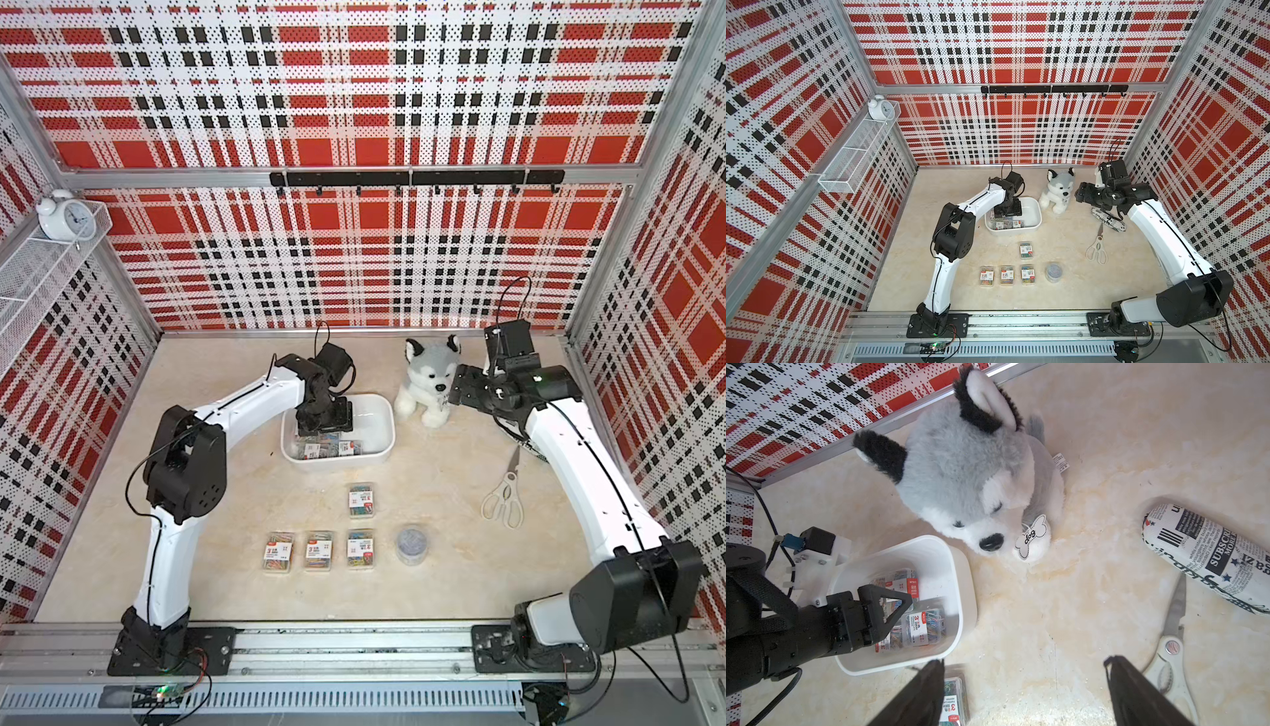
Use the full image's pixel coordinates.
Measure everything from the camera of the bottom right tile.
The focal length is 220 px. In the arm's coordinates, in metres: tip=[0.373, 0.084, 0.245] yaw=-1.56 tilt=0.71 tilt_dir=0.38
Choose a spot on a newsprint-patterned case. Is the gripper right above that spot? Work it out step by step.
Newsprint-patterned case: at (1218, 557)
Where the gripper would land: (1075, 621)
Gap right in the image ≈ 0.163 m
Gap up in the image ≈ 0.072 m
Image right, in the arm's axes = (cos(yaw), sin(yaw)) = (cos(-1.56), sin(-1.56)) = (0.011, -1.000)
Image up, in the arm's axes = (-sin(yaw), cos(yaw)) = (1.000, 0.011)
Move = gap right × image right + gap up × image up = 0.163 × (0.011, -1.000) + 0.072 × (1.000, 0.011) = (0.074, -0.162) m
New position = tip + move = (0.373, 0.084) + (0.074, -0.162) = (0.447, -0.078) m
Distance to move = √(0.074² + (-0.162)²) = 0.178 m
Lined up (within 0.02 m)? 0.178 ≥ 0.02, so no
